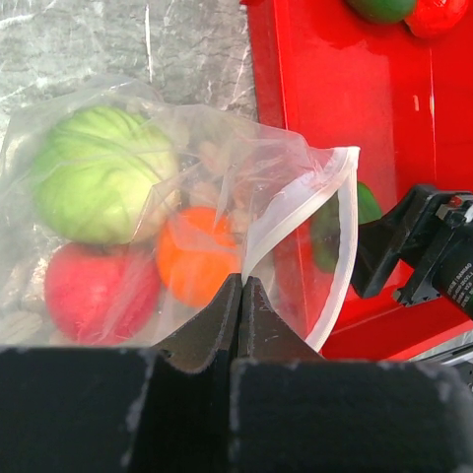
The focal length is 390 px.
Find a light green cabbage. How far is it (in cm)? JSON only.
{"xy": [105, 187], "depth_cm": 25.7}
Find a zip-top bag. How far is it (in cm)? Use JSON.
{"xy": [234, 148], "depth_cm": 35.1}
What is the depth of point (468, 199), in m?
0.268
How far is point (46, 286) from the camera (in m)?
0.287
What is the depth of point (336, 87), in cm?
41.3
